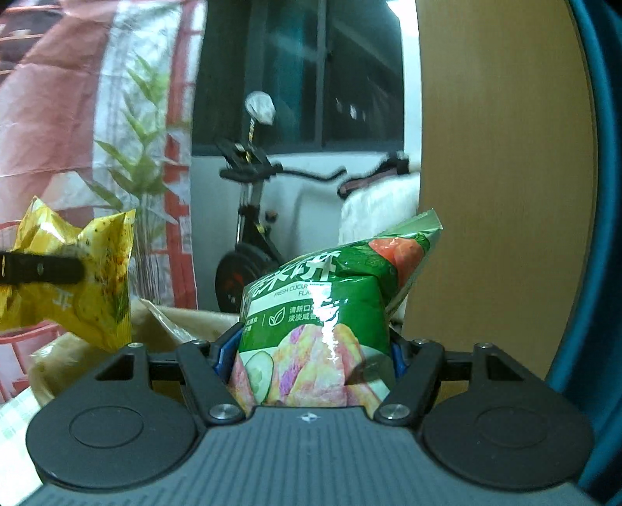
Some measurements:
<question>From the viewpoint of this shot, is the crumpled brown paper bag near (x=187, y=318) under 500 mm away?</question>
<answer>yes</answer>
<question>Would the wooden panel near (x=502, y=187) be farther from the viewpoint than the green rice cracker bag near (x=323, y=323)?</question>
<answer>yes</answer>
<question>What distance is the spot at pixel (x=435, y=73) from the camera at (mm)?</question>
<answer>377</answer>
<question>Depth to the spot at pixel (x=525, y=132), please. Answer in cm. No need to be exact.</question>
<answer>31</answer>
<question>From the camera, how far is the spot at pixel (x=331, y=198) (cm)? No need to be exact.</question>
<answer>126</answer>
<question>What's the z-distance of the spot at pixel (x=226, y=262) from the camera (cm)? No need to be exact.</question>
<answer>135</answer>
